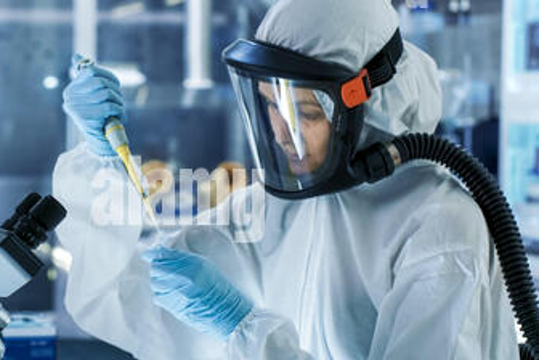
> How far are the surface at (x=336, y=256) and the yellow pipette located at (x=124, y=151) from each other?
0.32 metres
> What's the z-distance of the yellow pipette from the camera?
1.89 metres
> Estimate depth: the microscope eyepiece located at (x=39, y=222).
1.64 metres
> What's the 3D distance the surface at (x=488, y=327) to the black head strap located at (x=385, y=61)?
0.35 metres
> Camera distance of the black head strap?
1.75 metres
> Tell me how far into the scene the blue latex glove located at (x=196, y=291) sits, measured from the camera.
1.75 metres
